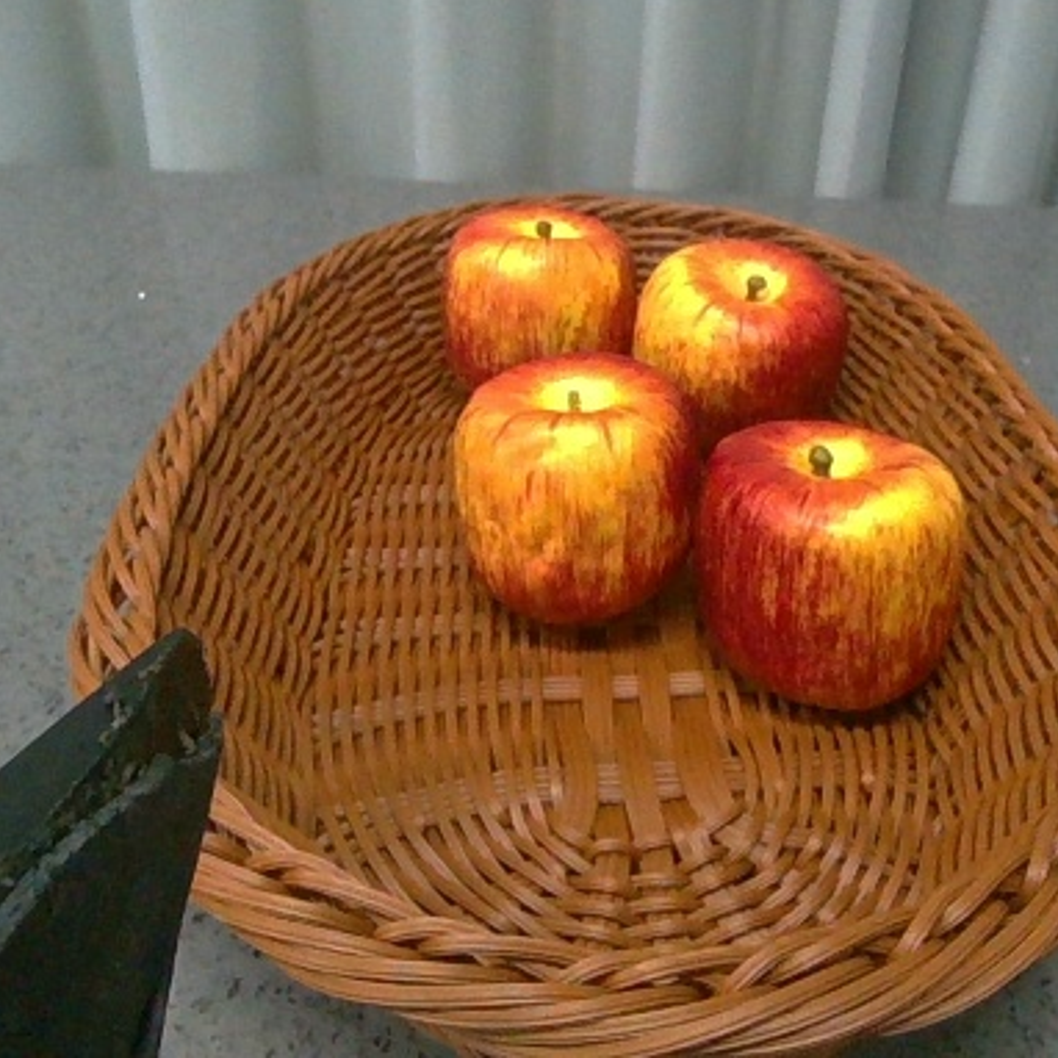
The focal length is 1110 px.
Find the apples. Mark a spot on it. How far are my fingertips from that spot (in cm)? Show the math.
Where the fingertips would meet: pixel (649, 642), depth ≈ 10.2 cm
Apples: pixel (569, 491), depth ≈ 27.2 cm
Forward = object depth - fingertip depth = 27.2 - 10.2 = 17.0 cm
Right of the fingertips ≈ -0.5 cm
Down from the fingertips ≈ -0.1 cm
Distance = √(forward² + right² + down²) = √(17.0² + (-0.5)² + (-0.1)²) = 17.0 cm
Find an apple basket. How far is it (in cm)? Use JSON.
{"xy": [225, 563], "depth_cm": 27.3}
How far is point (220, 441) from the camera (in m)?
0.297
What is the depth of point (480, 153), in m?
0.668
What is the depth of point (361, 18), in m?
0.643
